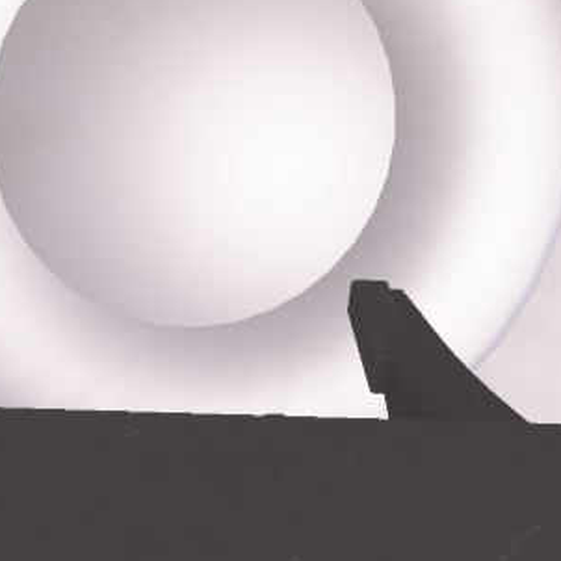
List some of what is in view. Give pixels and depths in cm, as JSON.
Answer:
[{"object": "plate", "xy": [205, 77], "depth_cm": 21.5}]

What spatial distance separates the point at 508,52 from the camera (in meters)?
0.202

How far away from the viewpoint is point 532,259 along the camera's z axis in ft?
0.678

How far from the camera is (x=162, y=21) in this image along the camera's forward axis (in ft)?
0.699

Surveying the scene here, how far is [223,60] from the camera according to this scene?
214mm

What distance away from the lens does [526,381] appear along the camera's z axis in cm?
22.7

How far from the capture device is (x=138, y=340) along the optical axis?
0.225m
